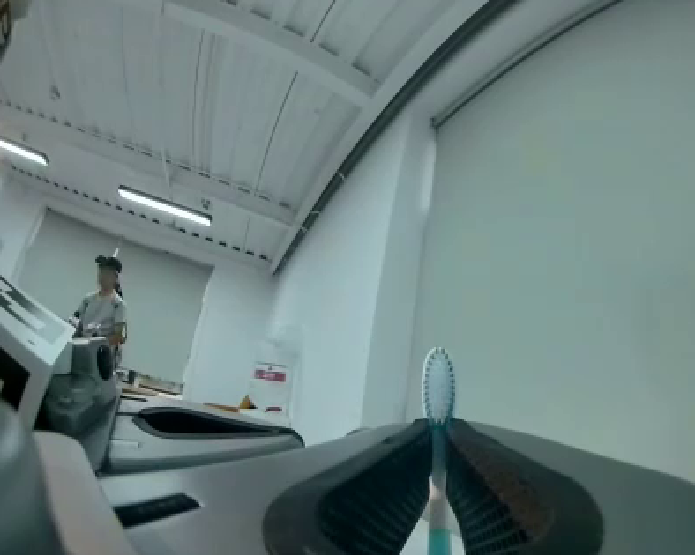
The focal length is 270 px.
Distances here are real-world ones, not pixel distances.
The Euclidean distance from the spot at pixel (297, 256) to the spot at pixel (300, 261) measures 0.5 m.
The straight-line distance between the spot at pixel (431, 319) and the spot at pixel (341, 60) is 1.7 m.
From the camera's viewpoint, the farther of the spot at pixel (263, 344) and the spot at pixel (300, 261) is the spot at pixel (300, 261).
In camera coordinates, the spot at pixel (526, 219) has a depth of 0.6 m.
